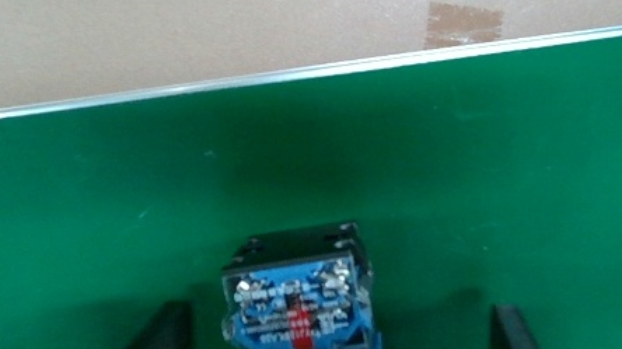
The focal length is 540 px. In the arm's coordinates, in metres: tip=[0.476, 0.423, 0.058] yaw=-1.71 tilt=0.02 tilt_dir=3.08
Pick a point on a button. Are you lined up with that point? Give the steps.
Button: pixel (301, 325)
Going straight down, the gripper lands at: (346, 321)
Offset right in the picture ≈ -0.008 m
Offset up in the picture ≈ 0.020 m
Picture right, in the arm's axes = (cos(yaw), sin(yaw)) = (cos(-1.71), sin(-1.71)) = (-0.139, -0.990)
Picture up, in the arm's axes = (-sin(yaw), cos(yaw)) = (0.990, -0.139)
Move = offset right * picture right + offset up * picture up = -0.008 * (-0.139, -0.990) + 0.020 * (0.990, -0.139) = (0.021, 0.005) m
New position = tip + move = (0.476, 0.423) + (0.021, 0.005) = (0.497, 0.428) m
Distance to move = sqrt(0.021^2 + 0.005^2) = 0.022 m
Lined up (within 0.02 m)? 0.022 >= 0.02, so no
